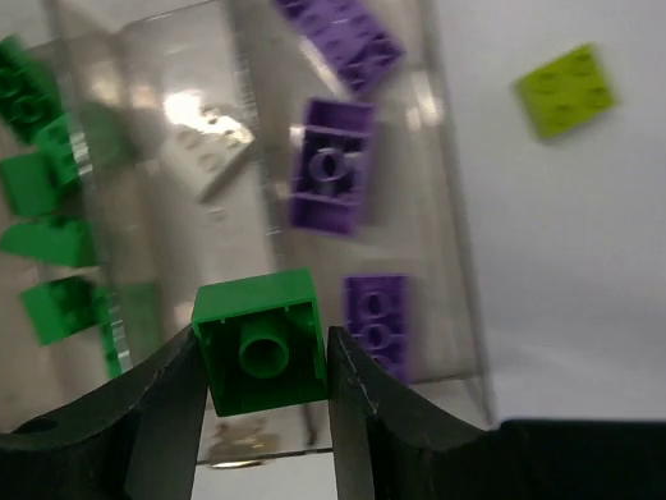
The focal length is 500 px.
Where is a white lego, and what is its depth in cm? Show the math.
Location: (203, 151)
Edge pixels: (178, 179), (232, 118)
Size in the image = sqrt((232 - 178)^2 + (179 - 118)^2) = 81 px
Actual size ≈ 4.2 cm
Depth = focal length * actual size / size in the image = 500 * 4.2 / 81 = 25.9 cm
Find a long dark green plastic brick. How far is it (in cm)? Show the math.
Location: (257, 326)
Edge pixels: (248, 279), (271, 407)
Size in the image = sqrt((271 - 248)^2 + (407 - 279)^2) = 130 px
Actual size ≈ 3.6 cm
Depth = focal length * actual size / size in the image = 500 * 3.6 / 130 = 13.8 cm
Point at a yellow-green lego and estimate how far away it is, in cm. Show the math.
Location: (566, 91)
Edge pixels: (552, 62), (581, 123)
Size in the image = sqrt((581 - 552)^2 + (123 - 62)^2) = 68 px
Actual size ≈ 3.1 cm
Depth = focal length * actual size / size in the image = 500 * 3.1 / 68 = 22.8 cm
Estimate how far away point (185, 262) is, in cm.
28.7
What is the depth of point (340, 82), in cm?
26.0
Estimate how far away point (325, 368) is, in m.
0.14
